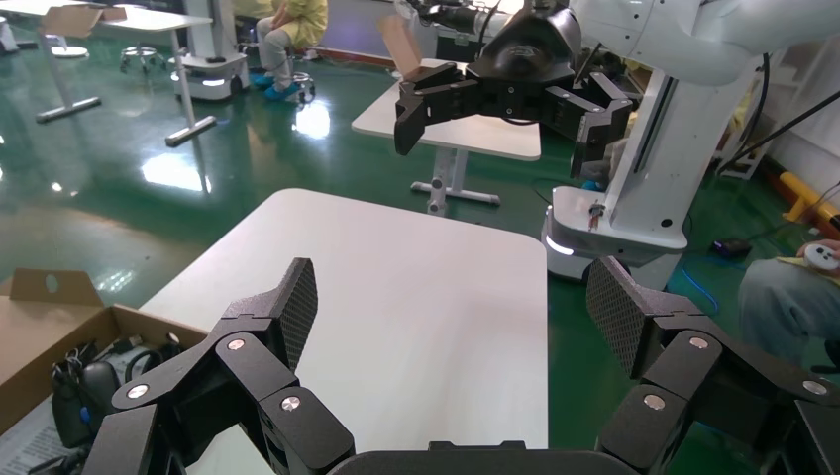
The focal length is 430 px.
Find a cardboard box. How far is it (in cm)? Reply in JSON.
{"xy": [68, 20], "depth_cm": 219.6}
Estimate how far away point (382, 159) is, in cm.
291.6
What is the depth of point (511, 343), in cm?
63.9
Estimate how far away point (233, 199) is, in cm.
232.8
